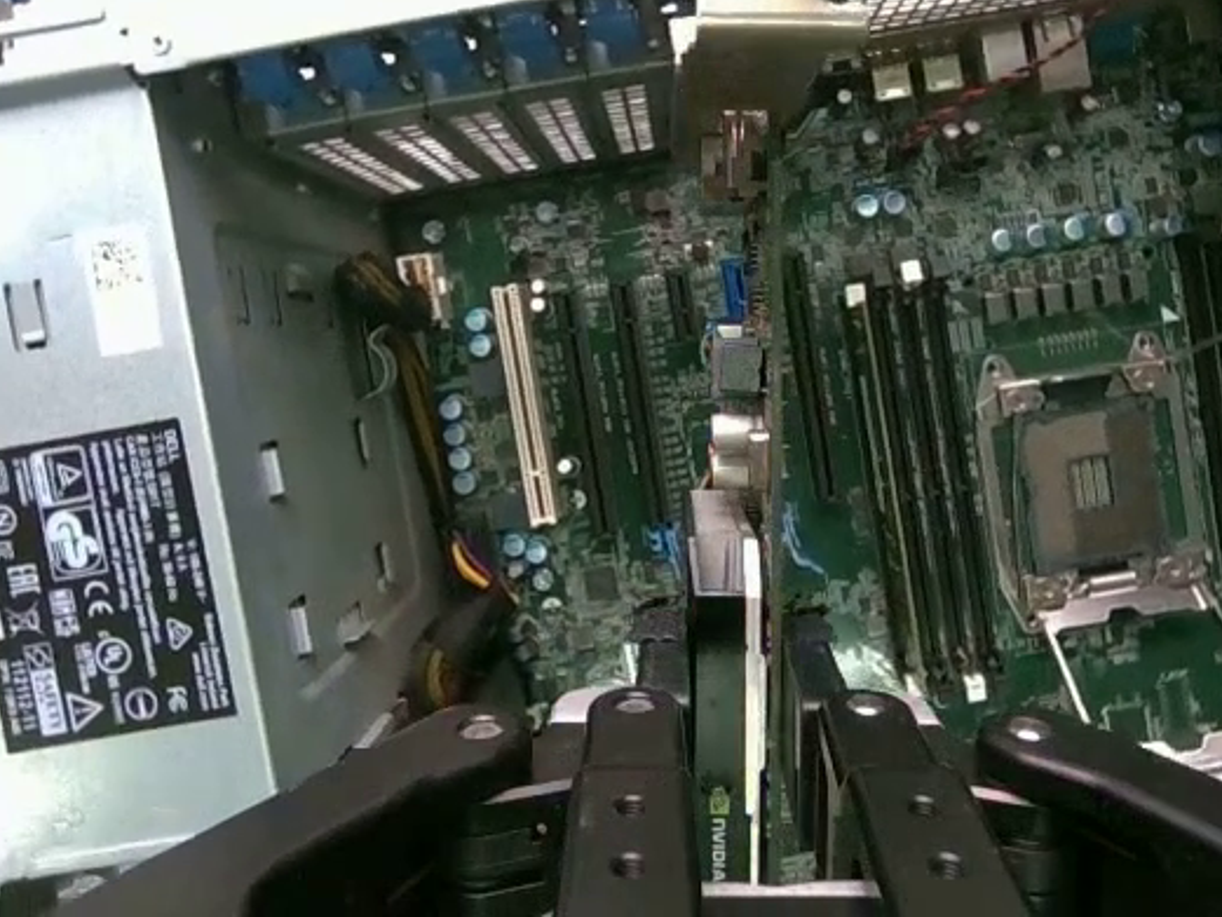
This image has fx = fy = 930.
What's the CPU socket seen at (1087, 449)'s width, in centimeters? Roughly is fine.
8
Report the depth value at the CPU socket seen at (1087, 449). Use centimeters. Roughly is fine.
33
